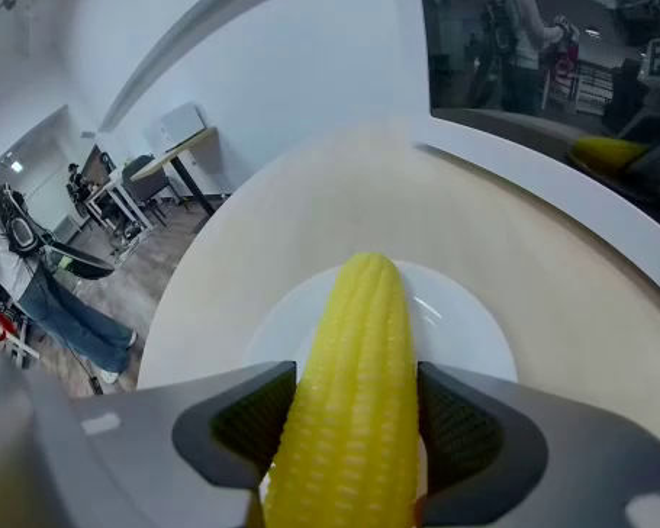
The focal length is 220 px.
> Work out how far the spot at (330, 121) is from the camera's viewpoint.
44.0 in
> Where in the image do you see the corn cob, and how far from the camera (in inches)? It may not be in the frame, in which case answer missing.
(354, 332), 3.6 in
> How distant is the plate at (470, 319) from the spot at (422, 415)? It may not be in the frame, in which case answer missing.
2.6 in
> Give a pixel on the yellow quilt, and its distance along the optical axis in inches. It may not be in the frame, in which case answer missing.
missing
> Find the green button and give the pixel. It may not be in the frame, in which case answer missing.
missing
